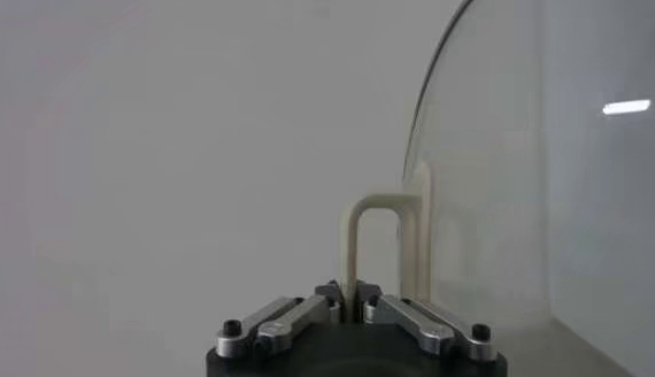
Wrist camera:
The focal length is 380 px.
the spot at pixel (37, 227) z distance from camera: 646 mm
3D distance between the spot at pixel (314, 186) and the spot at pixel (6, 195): 528 mm
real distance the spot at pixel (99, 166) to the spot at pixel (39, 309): 279 mm
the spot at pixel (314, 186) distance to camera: 594 mm
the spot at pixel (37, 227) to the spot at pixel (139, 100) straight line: 284 mm
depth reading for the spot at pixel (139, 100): 619 mm
